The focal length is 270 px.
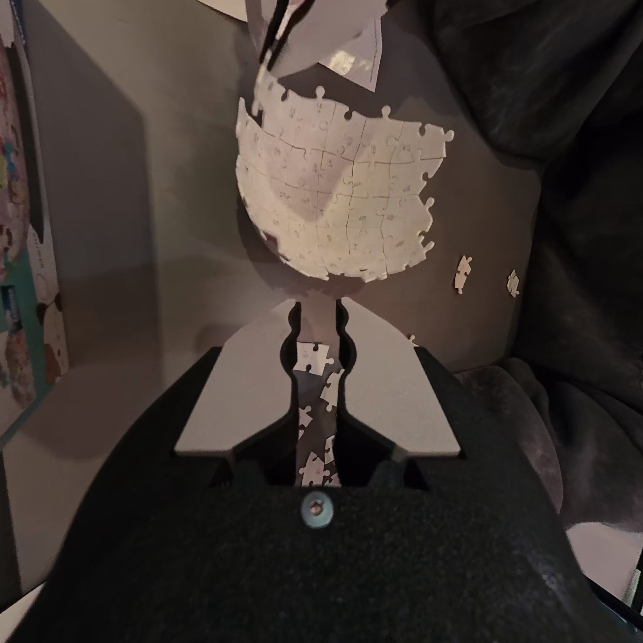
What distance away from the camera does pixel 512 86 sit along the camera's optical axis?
0.271 m

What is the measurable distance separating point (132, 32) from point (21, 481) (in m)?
0.260

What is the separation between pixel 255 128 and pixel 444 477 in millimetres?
181

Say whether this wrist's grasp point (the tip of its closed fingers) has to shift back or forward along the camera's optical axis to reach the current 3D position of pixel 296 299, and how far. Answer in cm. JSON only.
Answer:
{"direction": "forward", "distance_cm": 8.4}

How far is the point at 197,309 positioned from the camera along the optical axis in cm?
18.8

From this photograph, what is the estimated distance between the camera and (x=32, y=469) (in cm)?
15.6

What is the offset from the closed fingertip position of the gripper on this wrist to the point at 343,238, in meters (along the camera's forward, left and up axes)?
(0.061, -0.018, 0.053)

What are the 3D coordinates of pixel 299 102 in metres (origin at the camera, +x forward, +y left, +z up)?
(0.162, 0.013, 0.131)

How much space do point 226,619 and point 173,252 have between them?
183 mm

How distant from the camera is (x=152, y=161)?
0.162 m

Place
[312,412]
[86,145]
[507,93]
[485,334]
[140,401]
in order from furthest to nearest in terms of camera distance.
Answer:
[485,334]
[507,93]
[312,412]
[140,401]
[86,145]

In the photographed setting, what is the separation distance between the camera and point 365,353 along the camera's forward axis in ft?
0.300

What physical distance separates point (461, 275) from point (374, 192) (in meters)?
0.200

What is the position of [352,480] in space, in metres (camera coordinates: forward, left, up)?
(0.279, -0.032, -0.164)

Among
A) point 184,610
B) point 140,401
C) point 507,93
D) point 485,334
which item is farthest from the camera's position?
point 485,334

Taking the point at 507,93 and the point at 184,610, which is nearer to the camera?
the point at 184,610

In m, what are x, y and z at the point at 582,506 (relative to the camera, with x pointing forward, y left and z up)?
(0.255, -0.247, -0.175)

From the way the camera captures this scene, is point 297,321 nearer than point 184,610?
No

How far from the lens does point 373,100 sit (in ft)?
0.766

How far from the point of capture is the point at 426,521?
0.048 meters

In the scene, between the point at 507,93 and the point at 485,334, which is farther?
the point at 485,334

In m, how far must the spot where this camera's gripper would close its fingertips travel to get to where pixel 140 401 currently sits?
0.139

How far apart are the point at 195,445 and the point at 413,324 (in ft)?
0.917

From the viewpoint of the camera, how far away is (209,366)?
3.38 inches

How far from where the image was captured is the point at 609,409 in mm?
297

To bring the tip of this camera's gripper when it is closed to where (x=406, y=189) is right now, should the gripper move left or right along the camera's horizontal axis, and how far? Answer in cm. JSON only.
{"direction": "right", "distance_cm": 6.1}

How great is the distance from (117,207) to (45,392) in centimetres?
10.5
